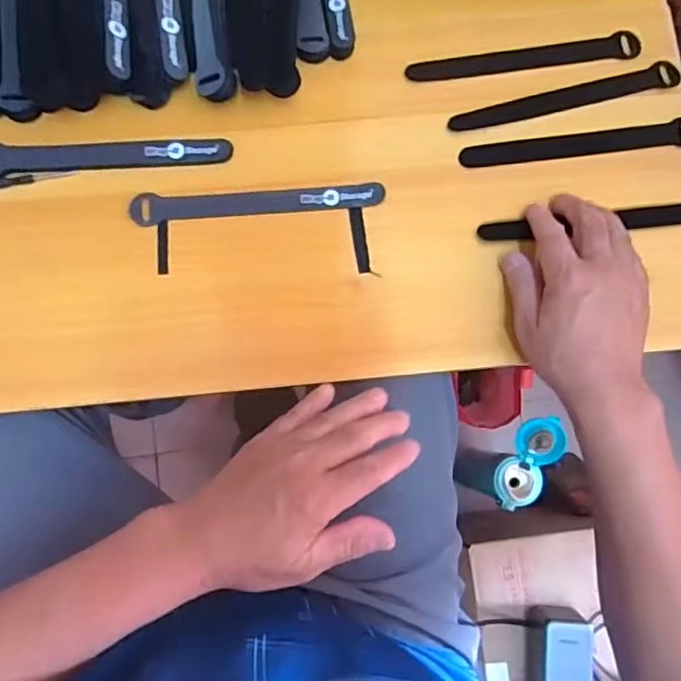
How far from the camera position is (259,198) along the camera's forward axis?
1.479 ft

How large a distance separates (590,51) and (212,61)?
0.315 meters

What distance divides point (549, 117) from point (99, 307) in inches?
15.60

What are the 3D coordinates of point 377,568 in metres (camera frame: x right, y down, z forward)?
(0.030, 0.185, 0.452)

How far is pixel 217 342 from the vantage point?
43.2cm

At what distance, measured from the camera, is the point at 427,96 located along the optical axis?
18.26 inches

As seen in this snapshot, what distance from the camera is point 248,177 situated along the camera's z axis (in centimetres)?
45.0

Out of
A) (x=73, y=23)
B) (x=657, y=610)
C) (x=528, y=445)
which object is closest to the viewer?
(x=657, y=610)

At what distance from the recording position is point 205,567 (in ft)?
1.078

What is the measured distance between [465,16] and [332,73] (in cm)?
12.4

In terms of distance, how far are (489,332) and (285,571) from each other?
0.229 m

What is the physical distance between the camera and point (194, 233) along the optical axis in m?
0.445

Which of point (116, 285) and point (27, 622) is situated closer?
point (27, 622)

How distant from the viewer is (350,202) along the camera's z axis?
0.445m

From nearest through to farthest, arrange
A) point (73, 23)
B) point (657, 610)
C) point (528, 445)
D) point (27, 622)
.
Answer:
point (27, 622) < point (657, 610) < point (73, 23) < point (528, 445)

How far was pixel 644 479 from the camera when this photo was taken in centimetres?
35.1

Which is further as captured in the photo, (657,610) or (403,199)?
(403,199)

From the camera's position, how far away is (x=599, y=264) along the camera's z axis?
0.384 m

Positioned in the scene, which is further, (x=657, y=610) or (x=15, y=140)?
(x=15, y=140)

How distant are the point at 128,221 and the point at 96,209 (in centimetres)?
2.6

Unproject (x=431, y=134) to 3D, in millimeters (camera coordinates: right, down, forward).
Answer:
(75, -170, 459)

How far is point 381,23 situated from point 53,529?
20.18 inches

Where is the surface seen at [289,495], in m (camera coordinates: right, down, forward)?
(-0.031, 0.093, 0.333)
